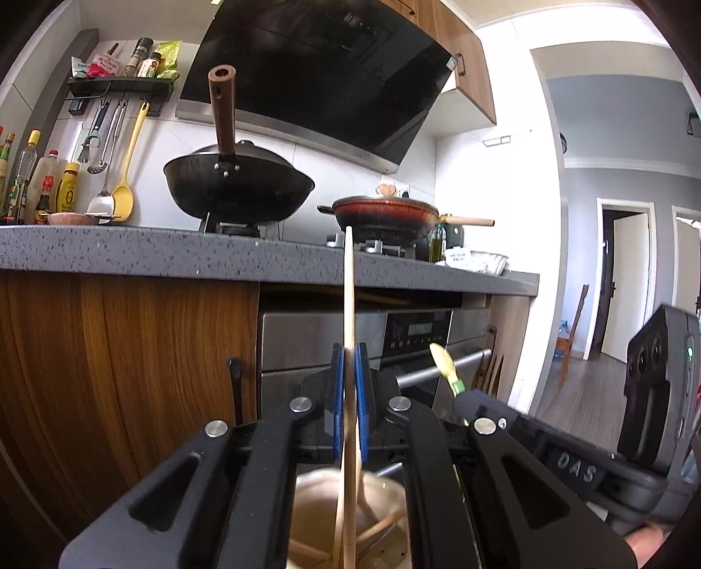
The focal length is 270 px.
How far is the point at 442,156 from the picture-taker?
125.9cm

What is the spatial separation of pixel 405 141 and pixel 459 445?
113.7 cm

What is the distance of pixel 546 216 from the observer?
83.5 centimetres

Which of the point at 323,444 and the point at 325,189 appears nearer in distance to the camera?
the point at 323,444

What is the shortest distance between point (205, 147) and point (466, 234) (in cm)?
111.2

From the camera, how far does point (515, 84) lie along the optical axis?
2.724 ft

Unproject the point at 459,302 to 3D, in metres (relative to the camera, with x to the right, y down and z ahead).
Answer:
(0.315, 0.042, 0.707)

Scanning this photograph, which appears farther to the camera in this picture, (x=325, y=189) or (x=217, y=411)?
(x=325, y=189)

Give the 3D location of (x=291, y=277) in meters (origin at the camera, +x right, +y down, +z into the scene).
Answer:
(-0.061, -0.010, 0.289)

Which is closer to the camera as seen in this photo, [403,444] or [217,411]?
[403,444]

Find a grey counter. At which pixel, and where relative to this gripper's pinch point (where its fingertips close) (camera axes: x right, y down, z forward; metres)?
(132, 258), offset (-0.198, -0.061, 0.059)

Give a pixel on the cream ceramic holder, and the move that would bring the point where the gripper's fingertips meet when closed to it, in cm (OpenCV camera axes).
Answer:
(316, 490), offset (-1.7, 7.8, -1.3)

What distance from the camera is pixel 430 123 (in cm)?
114.7

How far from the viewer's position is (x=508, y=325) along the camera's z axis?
77.0 cm

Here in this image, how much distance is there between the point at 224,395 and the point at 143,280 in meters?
0.16

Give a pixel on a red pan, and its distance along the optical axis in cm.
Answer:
[386, 215], 67.7 cm

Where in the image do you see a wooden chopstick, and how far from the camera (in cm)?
(348, 285), 15.1 cm

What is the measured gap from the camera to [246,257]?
0.26m

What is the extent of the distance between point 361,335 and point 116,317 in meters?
0.33

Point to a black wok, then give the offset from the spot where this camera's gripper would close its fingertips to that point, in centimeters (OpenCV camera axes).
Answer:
(239, 188), offset (-19.5, -21.4, 31.0)

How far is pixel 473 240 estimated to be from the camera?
113.2 centimetres

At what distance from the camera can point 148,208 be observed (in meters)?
0.61
